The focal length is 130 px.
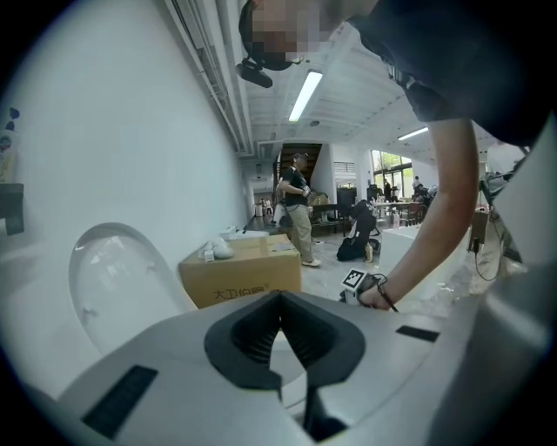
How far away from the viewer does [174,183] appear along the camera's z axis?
2.690 ft

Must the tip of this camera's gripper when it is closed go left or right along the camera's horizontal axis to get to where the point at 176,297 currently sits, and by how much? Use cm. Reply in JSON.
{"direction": "left", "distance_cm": 41.7}

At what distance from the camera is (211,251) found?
800 mm

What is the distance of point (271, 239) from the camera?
1.08 metres

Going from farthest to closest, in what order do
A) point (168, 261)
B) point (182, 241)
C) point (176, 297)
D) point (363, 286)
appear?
point (182, 241), point (168, 261), point (176, 297), point (363, 286)

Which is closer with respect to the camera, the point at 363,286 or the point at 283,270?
the point at 363,286

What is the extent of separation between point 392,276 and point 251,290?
0.79 meters

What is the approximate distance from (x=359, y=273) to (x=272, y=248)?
63.2cm

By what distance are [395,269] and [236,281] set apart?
81.9cm

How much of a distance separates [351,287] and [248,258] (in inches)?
23.71

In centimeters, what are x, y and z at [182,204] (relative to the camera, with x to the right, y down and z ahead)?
(-76.6, -15.8, 90.6)

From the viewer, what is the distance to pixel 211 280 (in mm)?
767

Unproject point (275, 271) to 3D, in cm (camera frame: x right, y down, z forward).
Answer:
(-1.9, 30.1, 80.7)

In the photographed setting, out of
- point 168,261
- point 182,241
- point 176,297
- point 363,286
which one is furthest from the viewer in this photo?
point 182,241

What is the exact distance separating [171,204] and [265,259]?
2.512 ft

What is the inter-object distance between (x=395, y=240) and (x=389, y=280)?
116.2 centimetres

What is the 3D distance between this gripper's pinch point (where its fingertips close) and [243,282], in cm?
79.3

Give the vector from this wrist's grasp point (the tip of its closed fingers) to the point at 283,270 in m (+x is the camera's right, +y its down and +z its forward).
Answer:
(0.024, 0.245, 0.704)

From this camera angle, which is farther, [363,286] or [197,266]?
[197,266]

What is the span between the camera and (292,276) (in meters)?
0.83

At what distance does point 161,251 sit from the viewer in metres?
0.61

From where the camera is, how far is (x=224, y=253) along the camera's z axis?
806 millimetres

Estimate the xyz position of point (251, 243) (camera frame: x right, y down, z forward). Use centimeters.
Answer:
(-21.8, 15.6, 103.0)

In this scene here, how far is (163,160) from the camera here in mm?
686

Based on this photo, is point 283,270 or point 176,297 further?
point 283,270

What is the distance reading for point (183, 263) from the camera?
0.73m
